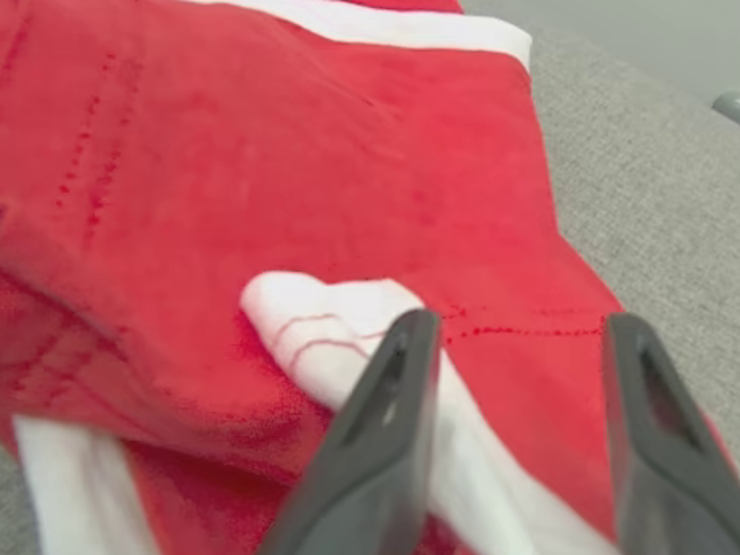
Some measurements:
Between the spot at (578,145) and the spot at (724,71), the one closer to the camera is the spot at (578,145).
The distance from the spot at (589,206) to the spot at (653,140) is 6.2 cm.
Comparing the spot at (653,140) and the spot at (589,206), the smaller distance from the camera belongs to the spot at (589,206).
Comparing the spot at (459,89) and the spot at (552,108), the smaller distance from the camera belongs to the spot at (459,89).
